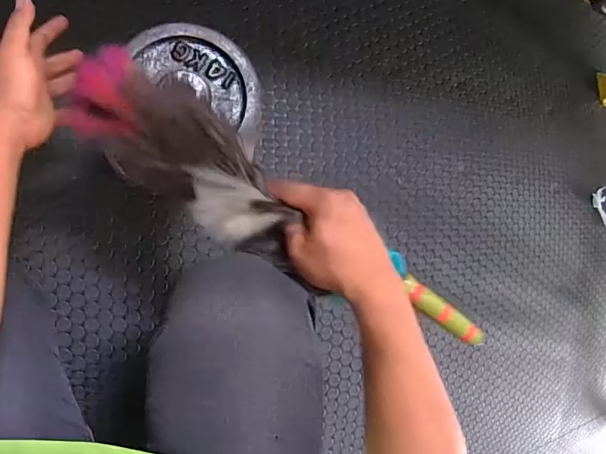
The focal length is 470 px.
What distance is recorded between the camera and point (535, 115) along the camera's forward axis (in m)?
0.938

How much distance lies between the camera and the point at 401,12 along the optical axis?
2.608 ft

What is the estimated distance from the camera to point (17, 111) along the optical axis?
11.99 inches

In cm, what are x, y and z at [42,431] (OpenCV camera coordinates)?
(-22.7, 19.5, 35.2)

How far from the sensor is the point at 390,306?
0.356 metres

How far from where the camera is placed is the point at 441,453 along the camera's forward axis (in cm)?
34.6

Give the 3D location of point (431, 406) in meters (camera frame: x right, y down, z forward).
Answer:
(0.109, 0.141, 0.349)

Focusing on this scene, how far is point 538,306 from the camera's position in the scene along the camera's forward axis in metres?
0.935

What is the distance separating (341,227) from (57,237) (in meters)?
0.409

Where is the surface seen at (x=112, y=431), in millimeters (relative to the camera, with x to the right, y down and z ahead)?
(-261, 305, 596)

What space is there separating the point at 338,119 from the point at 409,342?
1.488ft

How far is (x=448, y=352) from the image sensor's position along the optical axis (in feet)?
2.698

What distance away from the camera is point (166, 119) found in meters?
0.373

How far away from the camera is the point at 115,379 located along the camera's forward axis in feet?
1.953

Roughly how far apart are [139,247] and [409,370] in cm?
40.9

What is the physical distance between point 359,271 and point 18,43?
32.4 centimetres

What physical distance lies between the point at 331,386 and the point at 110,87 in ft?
1.146
